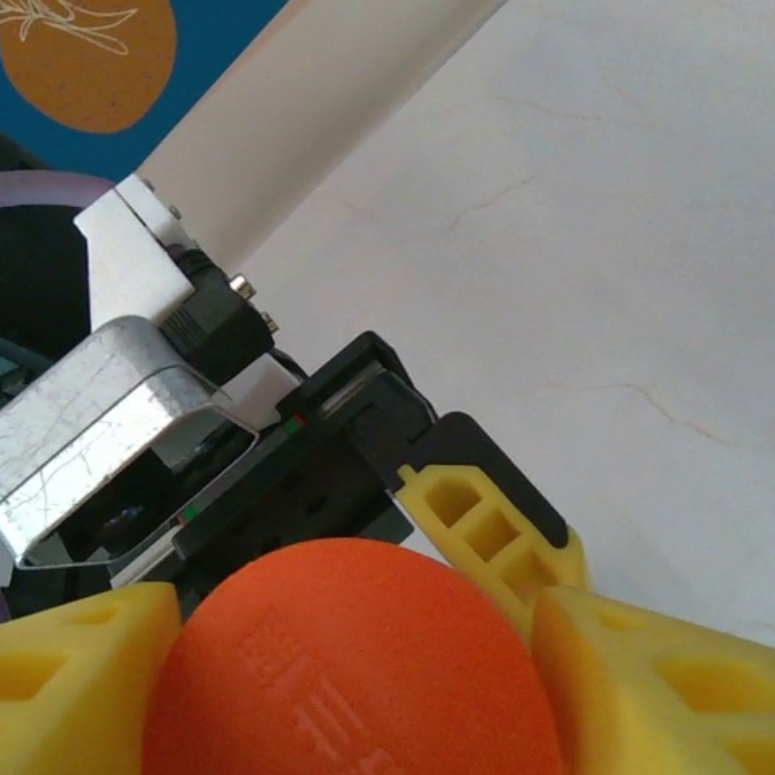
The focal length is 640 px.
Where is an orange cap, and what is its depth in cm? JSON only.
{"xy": [344, 654], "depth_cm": 7.4}
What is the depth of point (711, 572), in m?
0.356
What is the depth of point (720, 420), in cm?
38.4
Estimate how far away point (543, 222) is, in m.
0.513
